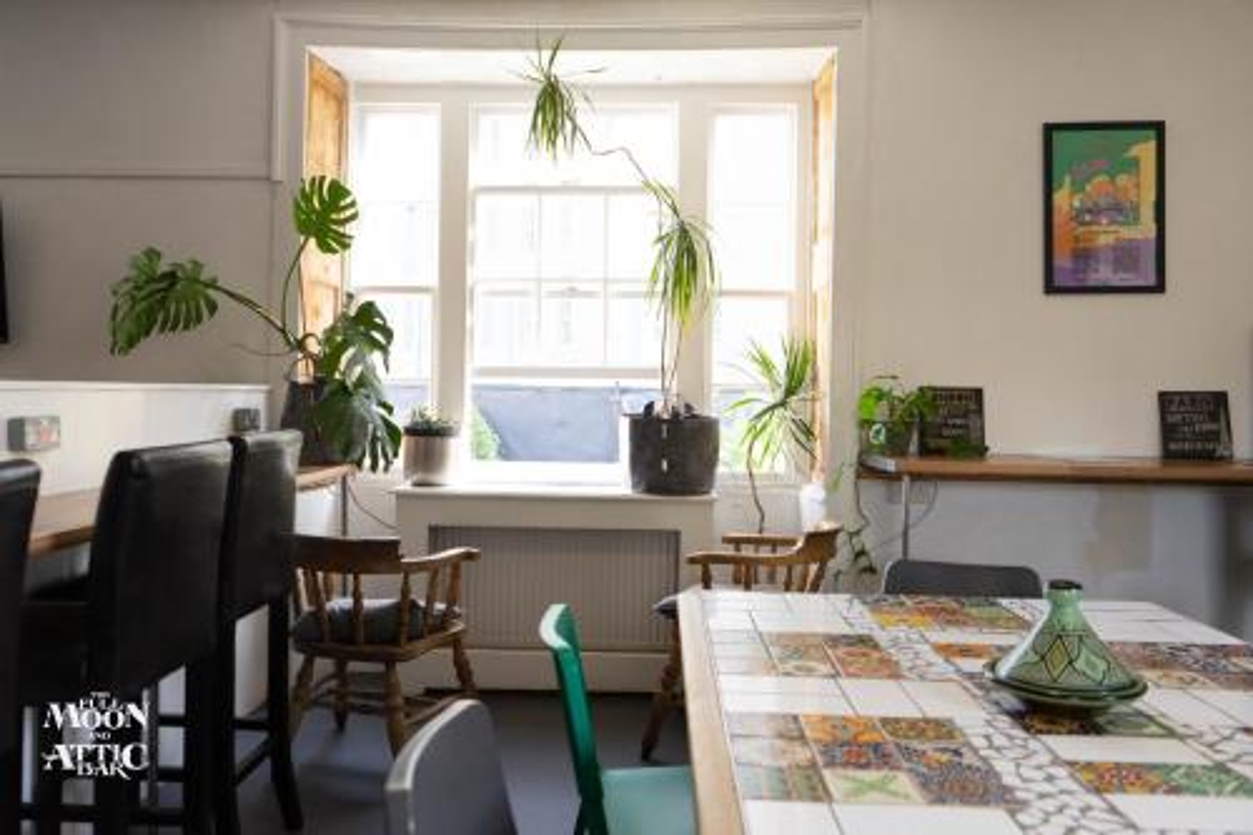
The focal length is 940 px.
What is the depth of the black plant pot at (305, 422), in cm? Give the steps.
Edges: (291, 379), (316, 465)
Physical size ≈ 37.2 cm
Size in pixels = √((316 − 291)² + (465 − 379)²) = 90 px
Distance = focal length × physical size / size in pixels = 940 × 37.2 / 90 = 388.5 cm
